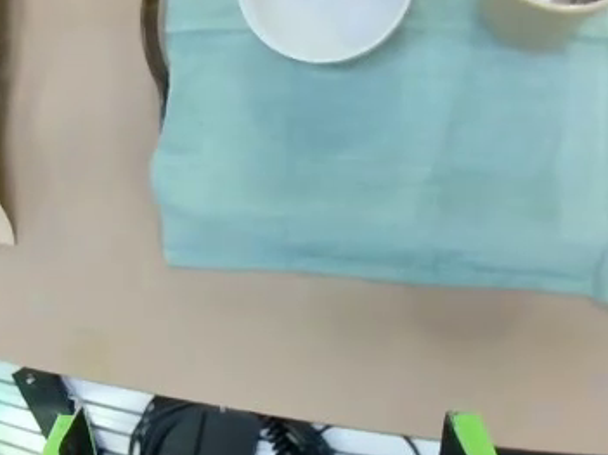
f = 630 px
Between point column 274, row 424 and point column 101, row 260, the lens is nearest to point column 101, row 260.
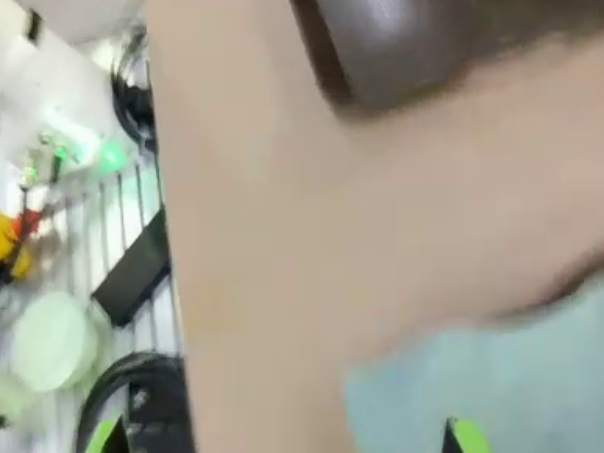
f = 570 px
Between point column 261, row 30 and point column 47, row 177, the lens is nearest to point column 261, row 30.
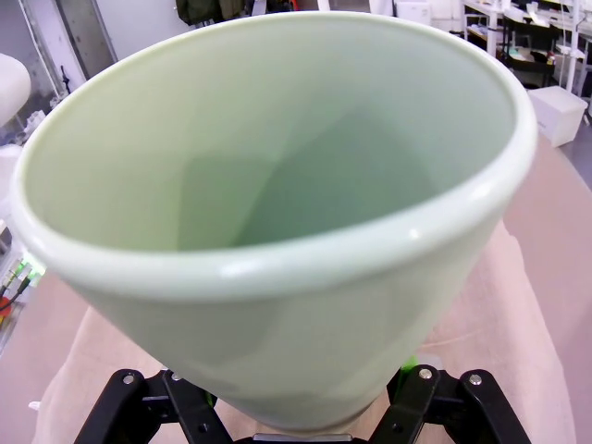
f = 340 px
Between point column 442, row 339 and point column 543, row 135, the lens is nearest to point column 442, row 339.
